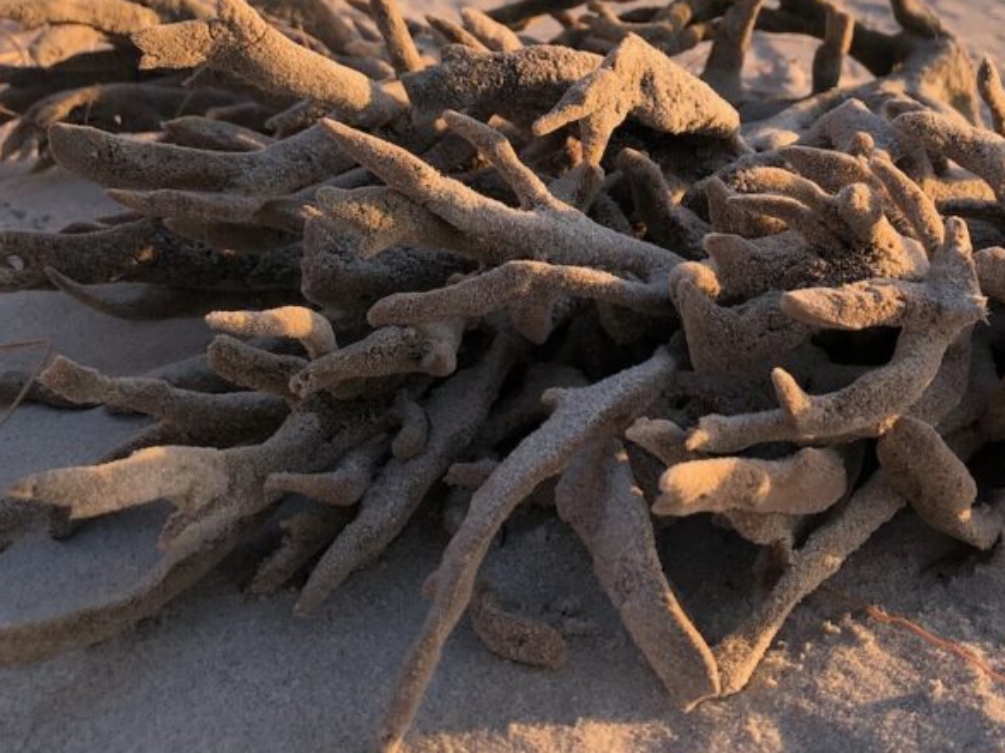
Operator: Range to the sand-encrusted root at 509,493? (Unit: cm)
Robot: 79.2
